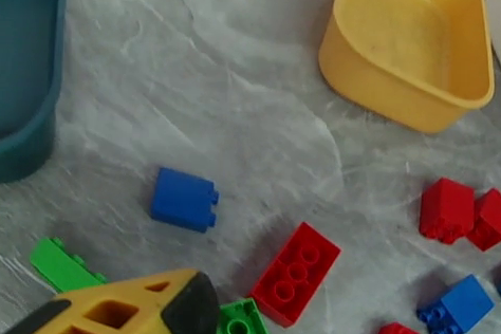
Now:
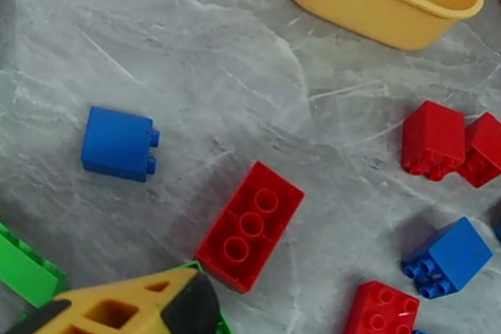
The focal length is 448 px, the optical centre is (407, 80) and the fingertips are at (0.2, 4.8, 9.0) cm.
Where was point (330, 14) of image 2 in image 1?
[361, 99]
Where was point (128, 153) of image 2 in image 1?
[192, 208]
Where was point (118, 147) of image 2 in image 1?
[183, 202]
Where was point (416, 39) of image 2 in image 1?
[435, 124]
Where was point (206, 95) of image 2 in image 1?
[256, 164]
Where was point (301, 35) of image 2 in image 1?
[336, 117]
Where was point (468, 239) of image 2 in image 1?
[474, 291]
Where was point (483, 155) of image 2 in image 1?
[489, 224]
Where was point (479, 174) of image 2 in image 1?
[485, 240]
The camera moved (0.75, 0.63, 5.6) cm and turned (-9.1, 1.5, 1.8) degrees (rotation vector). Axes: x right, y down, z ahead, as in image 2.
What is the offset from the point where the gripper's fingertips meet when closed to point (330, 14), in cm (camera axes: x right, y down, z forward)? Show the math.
In image 1: (361, 99)
Lens distortion: small, but the point shifts too little to triangulate reliably
Estimated depth ≈ 32.1 cm
Right of the camera = (x − centre x) × depth / focal length = (330 − 407) × 32.1 / 448 = -5.5 cm
Down from the camera = (y − centre y) × depth / focal length = (14 − 80) × 32.1 / 448 = -4.7 cm
Offset = (right, down, depth) − fingertips = (-5.5, -4.7, 32.1) − (0.2, 4.8, 9.0) = (-5.7, -9.5, 23.1) cm
Would the fingertips close on that exact spot? no
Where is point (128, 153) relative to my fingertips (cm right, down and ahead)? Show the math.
In image 1: (192, 208)
Lens distortion: too large to triangulate
Estimated depth ≈ 19.1 cm
Right of the camera ≈ -14.2 cm
Down from the camera ≈ 3.7 cm
Offset = (right, down, depth) − fingertips = (-14.2, 3.7, 19.1) − (0.2, 4.8, 9.0) = (-14.4, -1.1, 10.1) cm
Would the fingertips close on that exact spot? no
